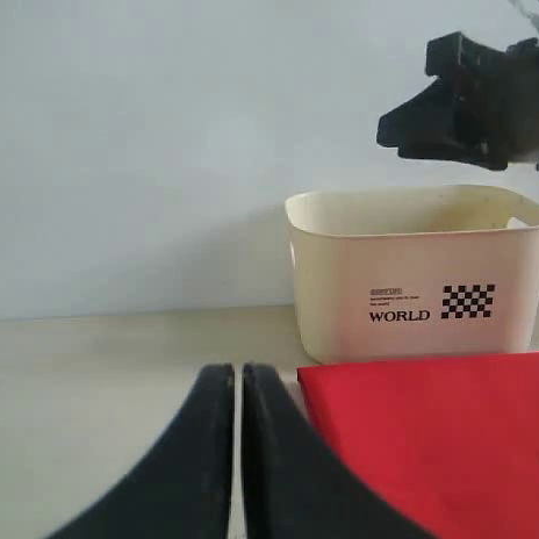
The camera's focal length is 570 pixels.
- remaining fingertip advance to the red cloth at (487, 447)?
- 24.9 centimetres along the approach axis.
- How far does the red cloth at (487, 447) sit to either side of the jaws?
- Roughly 18.4 centimetres to the right for the red cloth at (487, 447).
